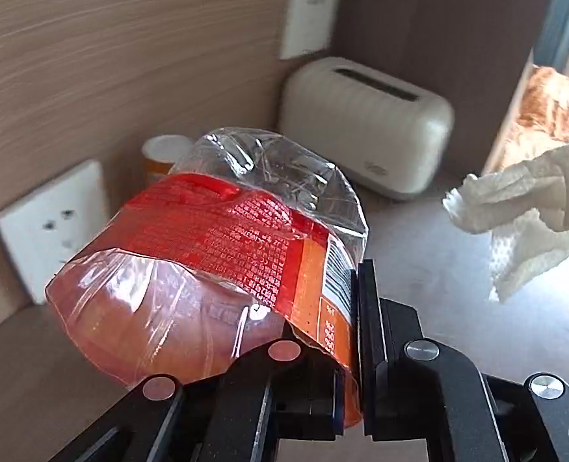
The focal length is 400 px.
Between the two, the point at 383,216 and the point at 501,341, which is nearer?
the point at 501,341

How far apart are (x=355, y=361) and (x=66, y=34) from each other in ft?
0.744

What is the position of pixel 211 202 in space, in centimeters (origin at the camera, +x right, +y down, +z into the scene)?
(-1.9, -0.7, 10.0)

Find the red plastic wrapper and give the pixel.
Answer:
[216,264]

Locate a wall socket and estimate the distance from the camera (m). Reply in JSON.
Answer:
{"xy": [52, 223], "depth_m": 0.241}

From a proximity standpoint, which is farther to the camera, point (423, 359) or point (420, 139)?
point (420, 139)

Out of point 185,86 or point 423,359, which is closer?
point 423,359

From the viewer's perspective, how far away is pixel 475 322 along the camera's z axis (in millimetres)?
295

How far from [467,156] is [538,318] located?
21.3cm

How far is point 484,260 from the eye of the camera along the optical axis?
348 millimetres

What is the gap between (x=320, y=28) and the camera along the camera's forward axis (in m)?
0.400

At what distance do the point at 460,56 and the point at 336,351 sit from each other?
15.73 inches

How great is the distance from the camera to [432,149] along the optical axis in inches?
14.19

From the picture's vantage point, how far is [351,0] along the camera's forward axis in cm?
40.7

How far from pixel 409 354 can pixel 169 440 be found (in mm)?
51

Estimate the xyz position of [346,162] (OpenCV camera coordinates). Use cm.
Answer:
(6.3, -6.9, 40.1)

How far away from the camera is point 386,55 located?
42.0cm

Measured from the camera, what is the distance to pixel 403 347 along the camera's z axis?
0.272ft

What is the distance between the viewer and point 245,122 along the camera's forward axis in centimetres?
39.6
